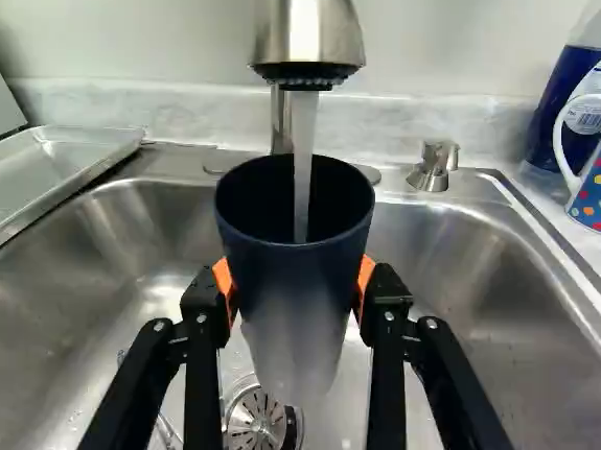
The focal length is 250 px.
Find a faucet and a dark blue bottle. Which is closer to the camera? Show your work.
Faucet: at (428, 178), depth ≈ 33.0 cm
Dark blue bottle: at (547, 113), depth ≈ 29.8 cm
Compare the depths: 29.8 < 33.0
Closer to the camera: dark blue bottle
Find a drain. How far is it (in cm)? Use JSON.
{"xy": [258, 423], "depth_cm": 31.2}
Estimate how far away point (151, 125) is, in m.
0.441
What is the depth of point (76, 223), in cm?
30.8
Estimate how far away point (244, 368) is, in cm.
35.6
